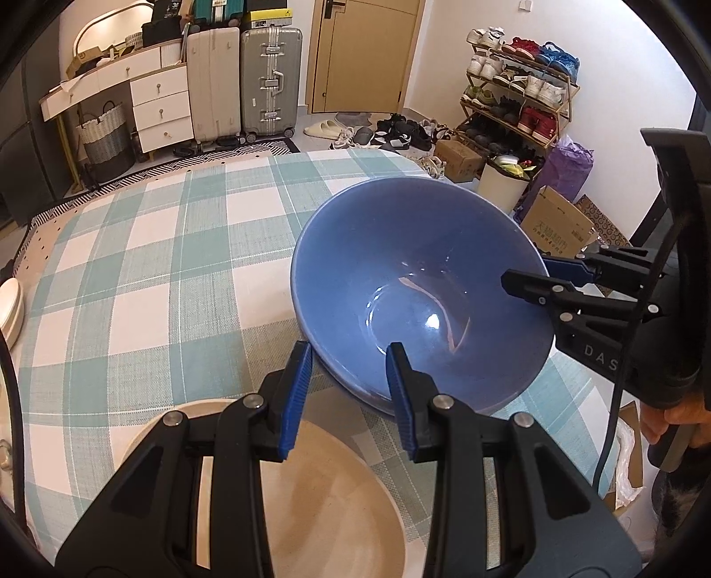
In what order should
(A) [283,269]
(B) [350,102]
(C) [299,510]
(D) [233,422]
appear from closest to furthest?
(D) [233,422]
(C) [299,510]
(A) [283,269]
(B) [350,102]

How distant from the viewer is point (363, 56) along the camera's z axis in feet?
7.157

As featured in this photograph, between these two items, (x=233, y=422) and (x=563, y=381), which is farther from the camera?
(x=563, y=381)

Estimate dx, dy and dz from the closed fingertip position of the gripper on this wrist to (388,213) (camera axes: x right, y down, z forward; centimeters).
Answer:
(3.3, -8.6, 8.1)

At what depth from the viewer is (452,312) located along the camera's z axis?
212 mm

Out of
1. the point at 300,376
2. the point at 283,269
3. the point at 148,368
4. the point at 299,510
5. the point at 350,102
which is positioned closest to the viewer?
the point at 300,376

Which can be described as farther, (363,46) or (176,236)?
(363,46)

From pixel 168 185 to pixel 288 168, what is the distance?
0.271m

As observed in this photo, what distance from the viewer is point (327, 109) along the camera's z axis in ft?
8.447

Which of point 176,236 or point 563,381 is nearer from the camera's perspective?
point 563,381

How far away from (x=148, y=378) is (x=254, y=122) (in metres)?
2.115

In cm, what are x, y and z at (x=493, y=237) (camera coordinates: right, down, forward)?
(11.7, -3.3, 19.7)

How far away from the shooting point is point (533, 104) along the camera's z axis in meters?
1.306

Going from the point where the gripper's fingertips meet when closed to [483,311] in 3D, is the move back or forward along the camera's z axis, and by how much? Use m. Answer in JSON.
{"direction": "forward", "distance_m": 0.067}

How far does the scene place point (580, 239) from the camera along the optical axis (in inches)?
42.58

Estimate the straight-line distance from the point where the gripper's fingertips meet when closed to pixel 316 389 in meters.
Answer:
0.157

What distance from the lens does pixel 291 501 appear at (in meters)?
0.174

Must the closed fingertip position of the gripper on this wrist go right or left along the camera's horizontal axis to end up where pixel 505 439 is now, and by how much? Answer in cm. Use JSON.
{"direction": "right", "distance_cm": 4.6}

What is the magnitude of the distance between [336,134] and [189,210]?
1958mm

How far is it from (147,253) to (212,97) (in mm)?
1844

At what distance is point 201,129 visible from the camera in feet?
5.420

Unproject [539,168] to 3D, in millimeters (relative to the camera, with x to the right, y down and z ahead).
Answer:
(1266, -720, 1365)

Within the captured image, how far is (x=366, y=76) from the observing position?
2390 mm

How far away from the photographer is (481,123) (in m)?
1.846

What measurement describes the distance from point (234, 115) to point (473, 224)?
2.140 metres

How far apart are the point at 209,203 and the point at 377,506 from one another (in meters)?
0.503

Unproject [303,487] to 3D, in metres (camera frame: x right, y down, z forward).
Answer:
(-0.038, 0.180, 0.182)
